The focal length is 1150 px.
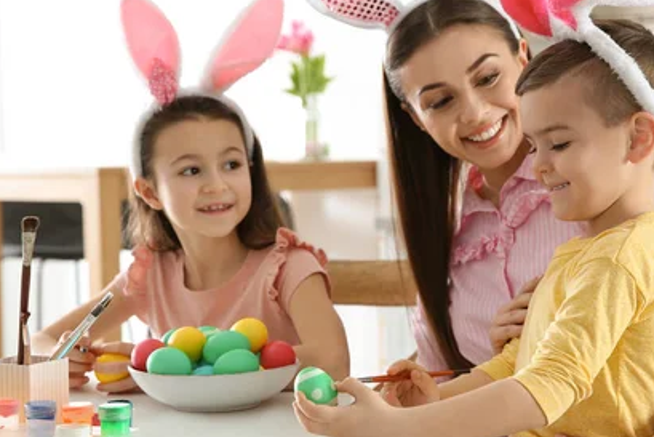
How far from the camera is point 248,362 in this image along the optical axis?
1.25 metres

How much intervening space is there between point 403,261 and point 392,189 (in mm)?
127

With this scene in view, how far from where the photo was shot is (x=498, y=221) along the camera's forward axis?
1.61 meters

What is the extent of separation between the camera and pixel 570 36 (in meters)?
1.22

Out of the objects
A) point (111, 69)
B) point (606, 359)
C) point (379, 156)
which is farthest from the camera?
point (111, 69)

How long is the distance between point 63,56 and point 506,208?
4073mm

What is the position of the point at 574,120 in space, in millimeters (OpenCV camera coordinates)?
(254, -100, 1164)

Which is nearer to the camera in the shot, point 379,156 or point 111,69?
point 379,156

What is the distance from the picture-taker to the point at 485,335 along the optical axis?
5.18 ft

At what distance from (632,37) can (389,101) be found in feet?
1.57

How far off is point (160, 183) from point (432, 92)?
478mm

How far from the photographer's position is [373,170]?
13.2ft

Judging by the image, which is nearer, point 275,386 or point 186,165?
point 275,386

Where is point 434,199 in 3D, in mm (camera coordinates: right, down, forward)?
(154, -28, 1638)

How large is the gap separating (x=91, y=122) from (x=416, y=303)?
12.4ft

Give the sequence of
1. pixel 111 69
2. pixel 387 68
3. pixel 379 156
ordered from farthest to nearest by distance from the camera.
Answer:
pixel 111 69, pixel 379 156, pixel 387 68

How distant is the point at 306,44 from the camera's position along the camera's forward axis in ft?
13.3

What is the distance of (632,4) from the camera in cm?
121

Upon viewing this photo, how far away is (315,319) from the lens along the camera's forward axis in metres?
1.59

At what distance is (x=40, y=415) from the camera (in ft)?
3.79

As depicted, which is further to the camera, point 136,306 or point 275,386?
point 136,306

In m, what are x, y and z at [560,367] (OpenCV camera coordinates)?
(0.22, 0.14, 1.06)

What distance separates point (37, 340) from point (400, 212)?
22.0 inches
